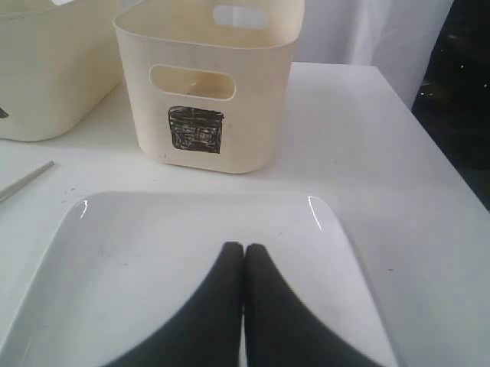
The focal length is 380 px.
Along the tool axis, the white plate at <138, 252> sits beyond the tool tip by 18 cm.
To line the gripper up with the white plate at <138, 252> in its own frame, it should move 9 cm to the left and 11 cm down.
